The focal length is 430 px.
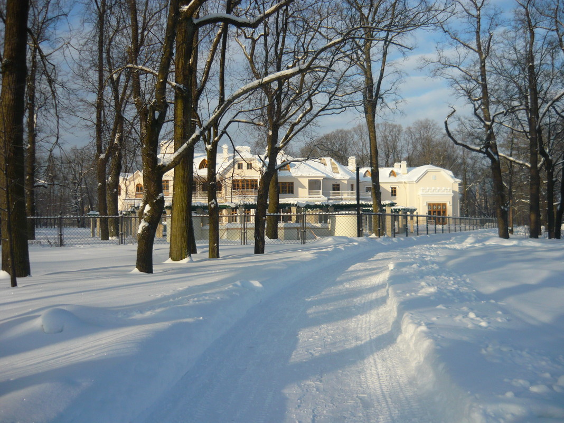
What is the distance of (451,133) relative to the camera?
23703 mm

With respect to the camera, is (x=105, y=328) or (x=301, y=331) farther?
(x=301, y=331)

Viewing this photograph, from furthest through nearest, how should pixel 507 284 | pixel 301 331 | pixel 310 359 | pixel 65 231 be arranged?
pixel 65 231 → pixel 507 284 → pixel 301 331 → pixel 310 359

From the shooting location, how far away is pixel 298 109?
16250 mm

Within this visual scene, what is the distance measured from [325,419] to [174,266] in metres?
8.73

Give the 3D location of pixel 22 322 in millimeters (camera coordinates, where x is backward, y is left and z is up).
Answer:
(-4977, 3017, -1295)

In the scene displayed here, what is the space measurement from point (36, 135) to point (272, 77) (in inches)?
283

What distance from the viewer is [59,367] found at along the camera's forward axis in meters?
3.79

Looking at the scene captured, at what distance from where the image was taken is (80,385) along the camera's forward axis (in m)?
3.49

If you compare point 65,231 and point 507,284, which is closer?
point 507,284

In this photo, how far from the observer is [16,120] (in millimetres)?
8406

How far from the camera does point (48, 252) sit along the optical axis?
16.9 meters

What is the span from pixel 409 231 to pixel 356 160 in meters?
37.0

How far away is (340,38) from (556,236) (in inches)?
791

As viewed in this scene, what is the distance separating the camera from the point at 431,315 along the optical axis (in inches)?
234

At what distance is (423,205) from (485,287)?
54627 mm

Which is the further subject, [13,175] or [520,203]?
[520,203]

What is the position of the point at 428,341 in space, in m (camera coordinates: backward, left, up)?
(-4.71, -1.61, -1.43)

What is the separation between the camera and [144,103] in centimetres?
1069

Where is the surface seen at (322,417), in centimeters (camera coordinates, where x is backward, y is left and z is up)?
(-344, -33, -166)

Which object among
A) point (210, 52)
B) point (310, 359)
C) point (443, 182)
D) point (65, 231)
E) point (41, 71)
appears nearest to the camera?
point (310, 359)

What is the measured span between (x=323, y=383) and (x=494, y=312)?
125 inches

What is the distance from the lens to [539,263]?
10633mm
